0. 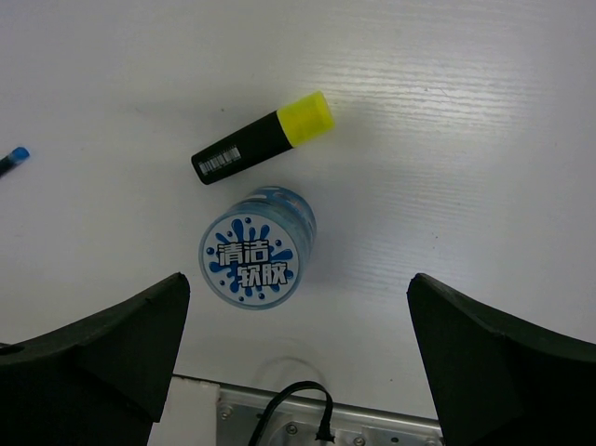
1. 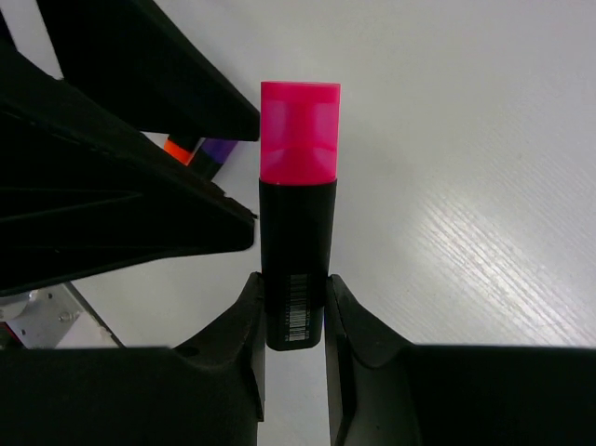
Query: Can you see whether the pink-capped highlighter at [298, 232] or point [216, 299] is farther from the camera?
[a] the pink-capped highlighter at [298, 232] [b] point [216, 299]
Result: b
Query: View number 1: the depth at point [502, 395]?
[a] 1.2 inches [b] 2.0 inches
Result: a
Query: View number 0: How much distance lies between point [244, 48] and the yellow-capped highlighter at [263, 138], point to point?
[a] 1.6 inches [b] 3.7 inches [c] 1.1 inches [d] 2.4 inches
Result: d
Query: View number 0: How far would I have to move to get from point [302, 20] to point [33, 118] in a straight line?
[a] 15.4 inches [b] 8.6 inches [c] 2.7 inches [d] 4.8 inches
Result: b
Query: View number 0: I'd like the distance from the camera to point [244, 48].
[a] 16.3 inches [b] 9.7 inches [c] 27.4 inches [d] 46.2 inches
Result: b
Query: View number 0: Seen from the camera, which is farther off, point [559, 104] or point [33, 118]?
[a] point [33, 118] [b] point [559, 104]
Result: a
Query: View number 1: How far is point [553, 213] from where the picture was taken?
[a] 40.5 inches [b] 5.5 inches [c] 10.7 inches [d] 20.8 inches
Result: c
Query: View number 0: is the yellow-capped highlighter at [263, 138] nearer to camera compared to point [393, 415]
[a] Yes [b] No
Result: a
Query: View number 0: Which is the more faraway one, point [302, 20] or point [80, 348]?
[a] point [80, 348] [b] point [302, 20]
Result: b
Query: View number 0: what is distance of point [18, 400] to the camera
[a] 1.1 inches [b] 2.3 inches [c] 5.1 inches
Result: b
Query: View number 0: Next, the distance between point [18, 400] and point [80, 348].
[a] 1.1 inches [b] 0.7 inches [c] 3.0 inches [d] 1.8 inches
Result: b
